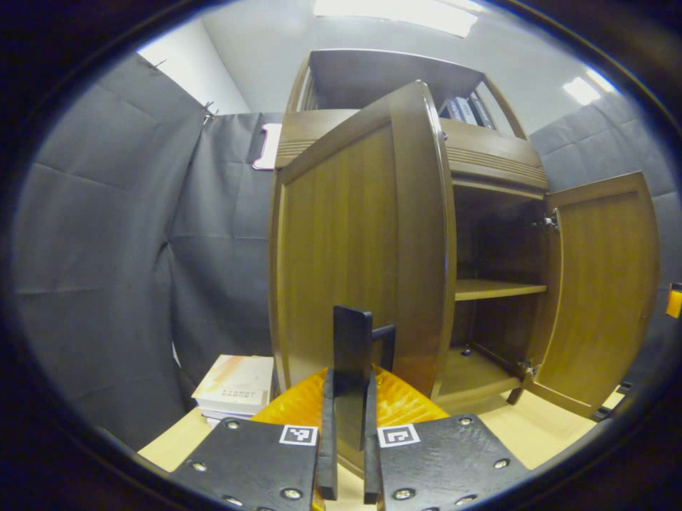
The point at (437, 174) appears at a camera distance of 4.7 inches.
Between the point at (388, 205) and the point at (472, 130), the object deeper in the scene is the point at (472, 130).
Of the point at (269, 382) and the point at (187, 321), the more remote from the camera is the point at (187, 321).
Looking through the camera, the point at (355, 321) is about 4.4 inches away.
